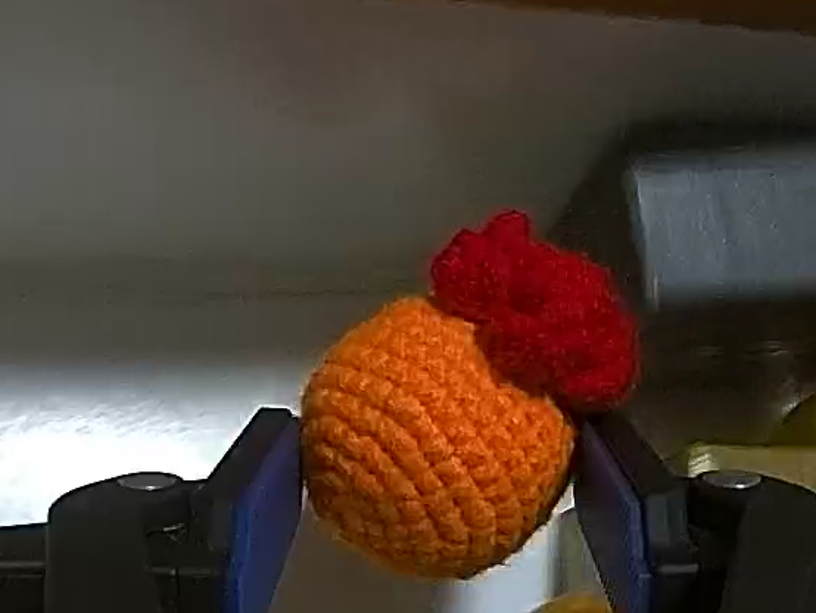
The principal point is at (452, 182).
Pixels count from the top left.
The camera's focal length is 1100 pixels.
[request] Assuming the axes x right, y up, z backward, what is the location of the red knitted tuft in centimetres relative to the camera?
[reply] (1.4, -1.9, -14.2)
